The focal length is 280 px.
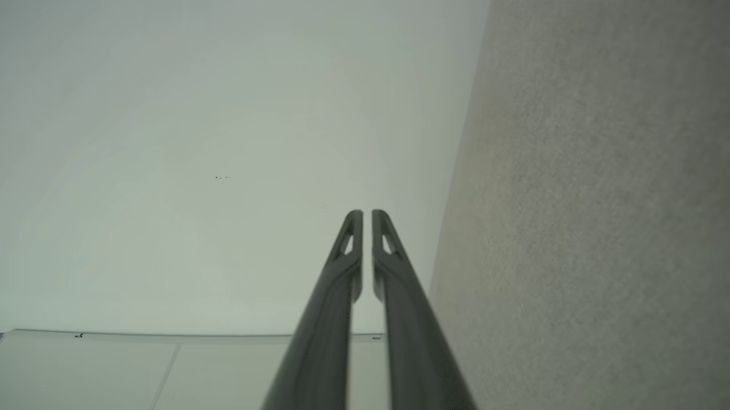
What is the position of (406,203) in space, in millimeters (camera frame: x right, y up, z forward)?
(113, -3, 723)

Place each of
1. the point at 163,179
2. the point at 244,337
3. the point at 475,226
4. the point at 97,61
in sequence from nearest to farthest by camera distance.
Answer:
the point at 475,226 → the point at 97,61 → the point at 163,179 → the point at 244,337

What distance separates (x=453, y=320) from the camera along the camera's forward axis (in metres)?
0.366

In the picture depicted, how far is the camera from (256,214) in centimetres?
73.8

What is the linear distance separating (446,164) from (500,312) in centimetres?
46.4

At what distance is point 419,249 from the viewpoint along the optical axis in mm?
821

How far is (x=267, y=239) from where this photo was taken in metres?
0.787

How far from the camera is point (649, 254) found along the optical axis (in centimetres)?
11.9

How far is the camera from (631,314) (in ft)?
0.417

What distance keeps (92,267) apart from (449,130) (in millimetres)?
1131

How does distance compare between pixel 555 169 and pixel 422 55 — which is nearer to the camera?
pixel 555 169

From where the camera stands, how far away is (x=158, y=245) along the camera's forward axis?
79.4 cm

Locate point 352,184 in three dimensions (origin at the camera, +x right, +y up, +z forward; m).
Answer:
(-0.025, 0.043, 0.690)

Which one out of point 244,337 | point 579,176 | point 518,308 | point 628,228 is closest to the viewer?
point 628,228

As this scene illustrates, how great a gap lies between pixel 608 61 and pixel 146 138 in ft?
2.568

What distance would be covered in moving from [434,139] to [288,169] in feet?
1.139

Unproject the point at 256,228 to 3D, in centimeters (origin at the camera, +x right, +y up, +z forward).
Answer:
(-29.2, -7.2, 76.5)

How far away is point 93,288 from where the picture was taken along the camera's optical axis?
89.5cm

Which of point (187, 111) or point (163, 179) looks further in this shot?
point (163, 179)

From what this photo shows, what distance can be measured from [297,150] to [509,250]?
51.6 centimetres

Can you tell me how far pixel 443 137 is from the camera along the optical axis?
2.047ft

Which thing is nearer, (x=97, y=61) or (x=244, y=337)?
(x=97, y=61)

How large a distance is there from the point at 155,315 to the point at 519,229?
1.222 meters
